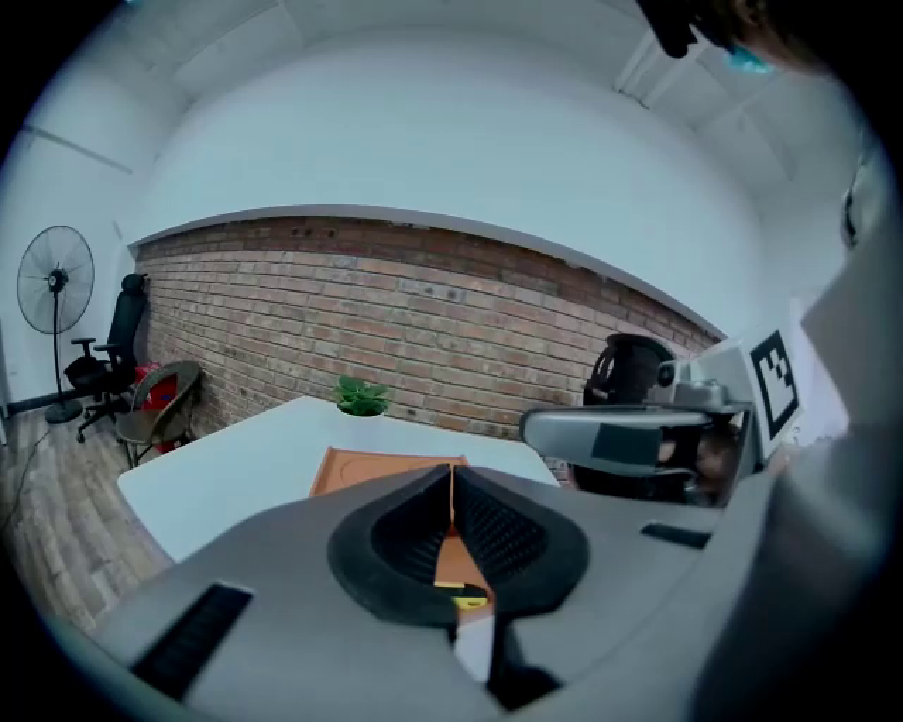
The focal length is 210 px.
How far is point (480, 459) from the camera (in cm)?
55.1
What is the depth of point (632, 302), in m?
0.80
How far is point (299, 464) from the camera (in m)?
0.35
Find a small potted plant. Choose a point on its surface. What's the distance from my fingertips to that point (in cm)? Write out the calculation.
Where the fingertips would meet: pixel (467, 458), depth ≈ 11.0 cm
Small potted plant: pixel (359, 396), depth ≈ 42.9 cm
Forward = object depth − fingertip depth = 42.9 − 11.0 = 31.9 cm
Right of the fingertips ≈ -20.6 cm
Down from the fingertips ≈ 2.4 cm
Straight-line distance = √(forward² + right² + down²) = √(31.9² + (-20.6)² + 2.4²) = 38.0 cm
